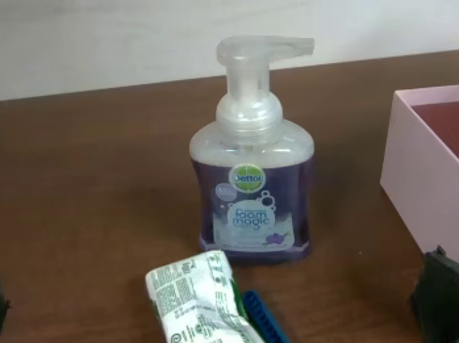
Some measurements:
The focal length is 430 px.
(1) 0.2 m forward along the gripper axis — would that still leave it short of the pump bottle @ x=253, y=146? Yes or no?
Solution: No.
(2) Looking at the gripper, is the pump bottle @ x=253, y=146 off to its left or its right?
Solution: Right.
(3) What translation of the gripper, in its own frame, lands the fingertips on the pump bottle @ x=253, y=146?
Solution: Right 0.026 m / down 0.055 m / forward 0.162 m.
